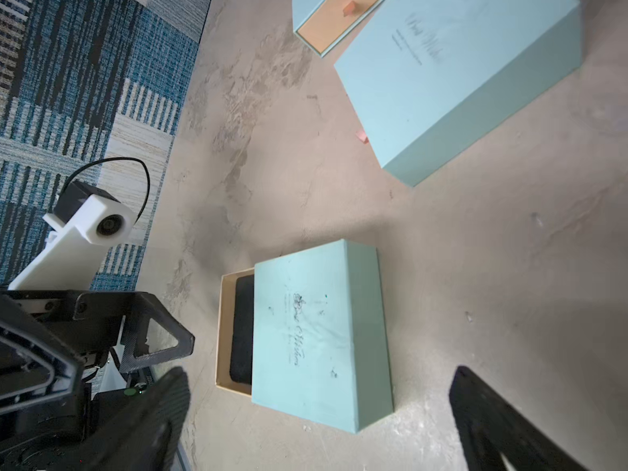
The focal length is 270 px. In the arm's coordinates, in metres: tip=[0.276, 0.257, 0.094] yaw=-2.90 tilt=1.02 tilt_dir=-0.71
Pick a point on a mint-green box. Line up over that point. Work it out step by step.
Mint-green box: pixel (321, 364)
Going straight down, the gripper lands at: (420, 360)
Error right in the image: about -0.044 m
Error up in the image: about -0.004 m
Image right, in the arm's axes = (cos(yaw), sin(yaw)) = (cos(-2.90), sin(-2.90)) = (-0.971, -0.239)
Image up, in the arm's axes = (-sin(yaw), cos(yaw)) = (0.239, -0.971)
Move = error right * image right + error up * image up = -0.044 * (-0.971, -0.239) + (-0.004) * (0.239, -0.971) = (0.042, 0.014) m
New position = tip + move = (0.276, 0.257) + (0.042, 0.014) = (0.318, 0.271) m
Distance to move = sqrt(0.042^2 + 0.014^2) = 0.044 m
Lined up already (within 0.02 m)? 0.044 >= 0.02, so no
